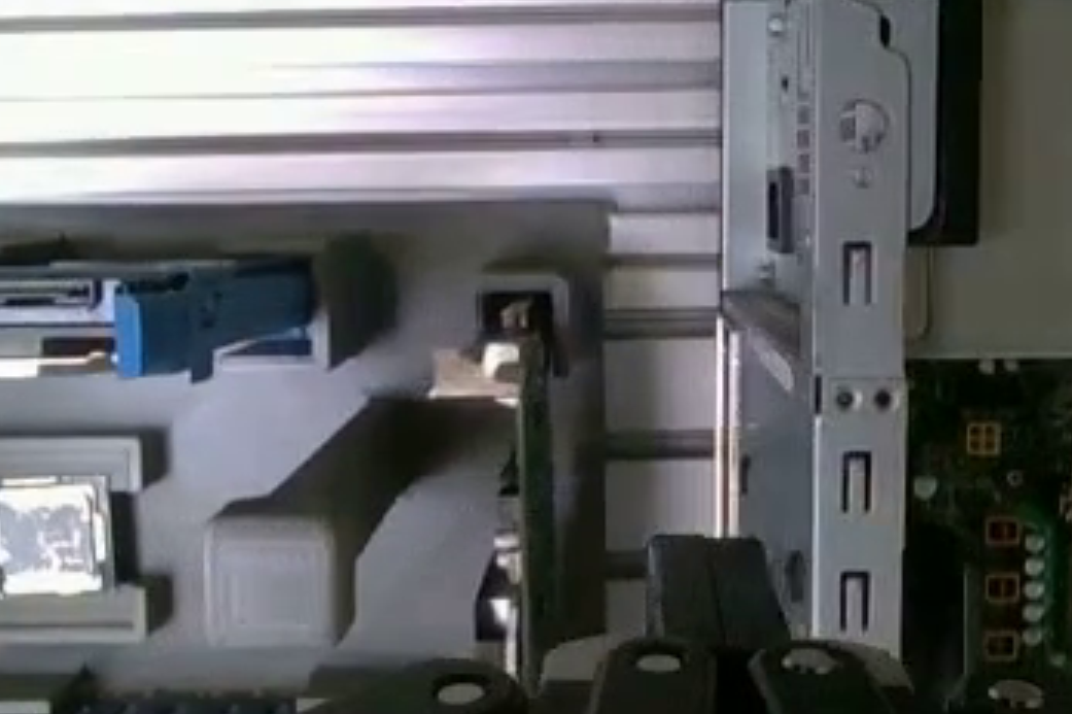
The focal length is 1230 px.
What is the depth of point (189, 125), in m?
0.389
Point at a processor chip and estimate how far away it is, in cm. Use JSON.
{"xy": [50, 520], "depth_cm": 37.5}
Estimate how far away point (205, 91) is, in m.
0.389
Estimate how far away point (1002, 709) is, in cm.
11.1
